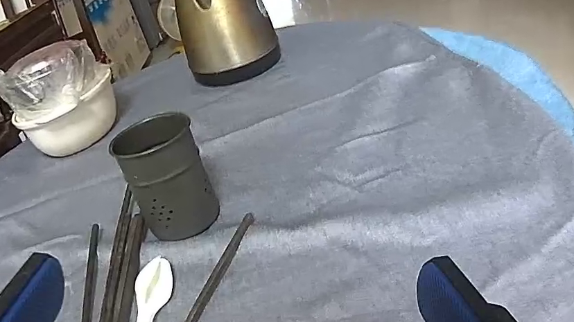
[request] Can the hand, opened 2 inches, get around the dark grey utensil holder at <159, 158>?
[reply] no
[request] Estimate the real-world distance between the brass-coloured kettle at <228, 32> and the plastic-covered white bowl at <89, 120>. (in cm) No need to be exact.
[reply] Roughly 25 centimeters.
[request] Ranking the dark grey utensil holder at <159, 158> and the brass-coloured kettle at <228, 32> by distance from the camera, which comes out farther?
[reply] The farther one is the brass-coloured kettle.
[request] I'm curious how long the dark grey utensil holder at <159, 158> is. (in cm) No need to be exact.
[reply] Somewhere around 12 centimeters.
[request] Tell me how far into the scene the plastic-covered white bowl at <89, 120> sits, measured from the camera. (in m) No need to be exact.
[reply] Estimated at 0.62 meters.
